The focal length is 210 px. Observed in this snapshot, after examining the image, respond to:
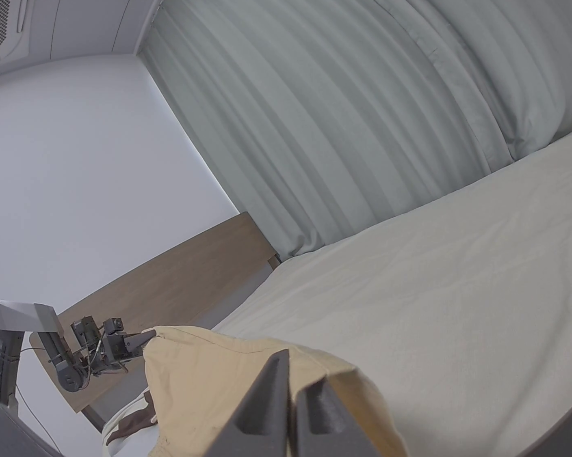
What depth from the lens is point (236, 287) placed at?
124.9 cm

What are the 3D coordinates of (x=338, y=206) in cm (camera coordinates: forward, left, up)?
(116.7, -29.5, 12.3)

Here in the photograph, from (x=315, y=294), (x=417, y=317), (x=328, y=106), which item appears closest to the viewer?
(x=417, y=317)

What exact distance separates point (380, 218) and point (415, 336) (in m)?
0.870

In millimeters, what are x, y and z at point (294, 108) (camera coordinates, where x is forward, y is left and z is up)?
(1066, -46, 652)

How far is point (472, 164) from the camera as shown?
2.434 ft

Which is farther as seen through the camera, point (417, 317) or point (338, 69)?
point (338, 69)

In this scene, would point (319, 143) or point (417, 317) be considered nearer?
point (417, 317)

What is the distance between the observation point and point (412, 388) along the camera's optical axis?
8.09 inches

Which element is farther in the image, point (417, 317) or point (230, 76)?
point (230, 76)

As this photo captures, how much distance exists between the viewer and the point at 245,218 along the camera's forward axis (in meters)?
1.526

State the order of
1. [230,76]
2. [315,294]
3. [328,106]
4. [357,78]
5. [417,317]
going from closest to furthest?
1. [417,317]
2. [315,294]
3. [357,78]
4. [328,106]
5. [230,76]

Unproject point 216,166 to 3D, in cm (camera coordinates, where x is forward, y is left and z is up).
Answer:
(146.9, 50.4, 45.5)

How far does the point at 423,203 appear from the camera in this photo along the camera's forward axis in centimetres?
91.6

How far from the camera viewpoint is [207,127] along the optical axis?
1.401 m

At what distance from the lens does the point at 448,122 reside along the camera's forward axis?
0.738 m

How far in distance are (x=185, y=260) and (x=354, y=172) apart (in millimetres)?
1044

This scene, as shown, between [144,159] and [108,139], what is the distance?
307 mm

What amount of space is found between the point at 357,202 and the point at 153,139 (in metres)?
1.468

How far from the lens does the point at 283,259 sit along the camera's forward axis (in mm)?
1500

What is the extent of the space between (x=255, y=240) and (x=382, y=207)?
2.863 feet

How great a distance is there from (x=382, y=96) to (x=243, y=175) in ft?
3.160

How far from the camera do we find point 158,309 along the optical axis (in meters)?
0.912
